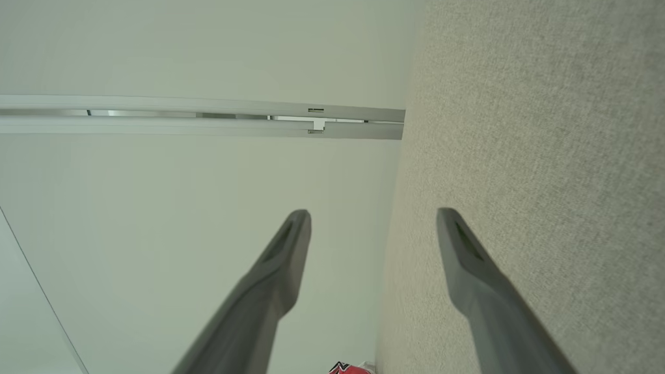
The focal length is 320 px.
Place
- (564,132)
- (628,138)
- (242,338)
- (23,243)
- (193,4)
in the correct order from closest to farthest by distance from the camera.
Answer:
(242,338) → (628,138) → (564,132) → (193,4) → (23,243)

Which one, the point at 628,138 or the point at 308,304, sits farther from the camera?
the point at 308,304

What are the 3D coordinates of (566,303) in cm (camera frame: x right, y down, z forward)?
(10.3, 5.1, 12.9)

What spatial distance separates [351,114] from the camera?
659 millimetres

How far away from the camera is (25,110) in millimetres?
642

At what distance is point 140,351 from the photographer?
897 mm

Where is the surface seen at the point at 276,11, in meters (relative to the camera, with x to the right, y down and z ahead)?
(-0.098, -0.314, 0.581)

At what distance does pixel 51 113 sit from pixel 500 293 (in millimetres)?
835

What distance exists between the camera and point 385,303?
0.462 m

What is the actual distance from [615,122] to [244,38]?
2.002ft

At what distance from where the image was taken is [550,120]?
138 mm

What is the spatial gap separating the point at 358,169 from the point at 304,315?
448 mm

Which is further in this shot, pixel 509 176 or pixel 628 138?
pixel 509 176

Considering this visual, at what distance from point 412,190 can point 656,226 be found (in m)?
0.237

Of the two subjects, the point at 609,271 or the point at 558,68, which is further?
the point at 558,68

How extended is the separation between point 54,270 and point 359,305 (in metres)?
0.743

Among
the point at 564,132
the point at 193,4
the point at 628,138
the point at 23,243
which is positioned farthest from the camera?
the point at 23,243

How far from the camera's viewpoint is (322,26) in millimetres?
592

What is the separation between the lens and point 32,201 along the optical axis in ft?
2.342

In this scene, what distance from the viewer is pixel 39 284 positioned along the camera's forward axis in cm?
79.5

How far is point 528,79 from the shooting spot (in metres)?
0.153

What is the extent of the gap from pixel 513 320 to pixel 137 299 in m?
0.958

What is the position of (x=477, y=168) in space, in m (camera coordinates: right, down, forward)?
(0.094, -0.012, 0.198)
